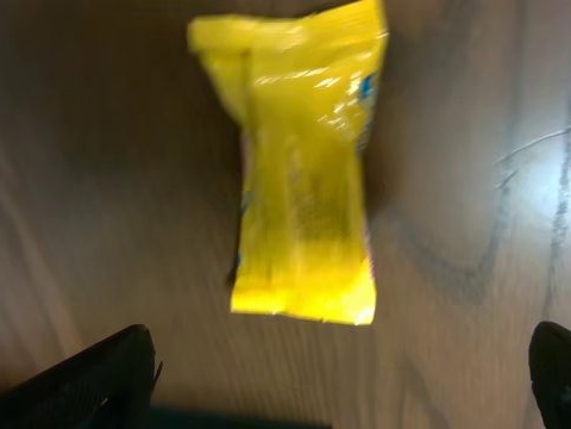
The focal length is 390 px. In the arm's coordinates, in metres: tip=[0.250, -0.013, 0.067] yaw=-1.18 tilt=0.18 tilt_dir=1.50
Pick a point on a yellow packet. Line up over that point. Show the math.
Yellow packet: pixel (290, 67)
Going straight down, the gripper lands at: (363, 246)
Gap right in the image ≈ -0.025 m
Gap up in the image ≈ 0.068 m
Image right, in the arm's axes = (cos(yaw), sin(yaw)) = (cos(-1.18), sin(-1.18)) = (0.381, -0.925)
Image up, in the arm's axes = (-sin(yaw), cos(yaw)) = (0.925, 0.381)
Move = gap right × image right + gap up × image up = -0.025 × (0.381, -0.925) + 0.068 × (0.925, 0.381) = (0.053, 0.049) m
Target = tip + move = (0.250, -0.013) + (0.053, 0.049) = (0.303, 0.036) m
Length of the move = √(0.053² + 0.049²) = 0.072 m
Lined up before moving (within 0.02 m)? 0.072 ≥ 0.02, so no
